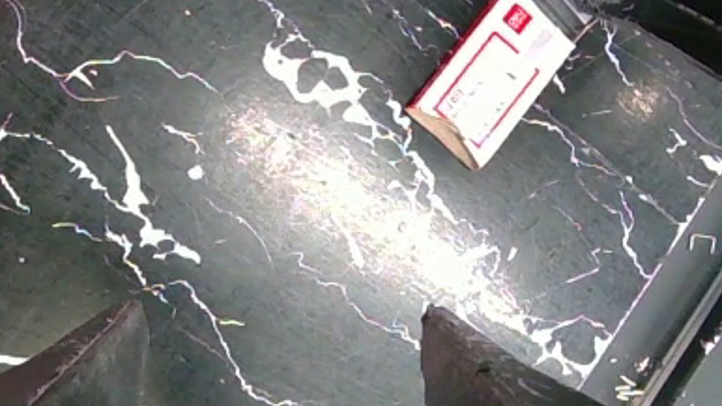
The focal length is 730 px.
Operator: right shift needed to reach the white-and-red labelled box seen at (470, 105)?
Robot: Yes
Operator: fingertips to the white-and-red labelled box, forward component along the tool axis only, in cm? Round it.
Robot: 15 cm
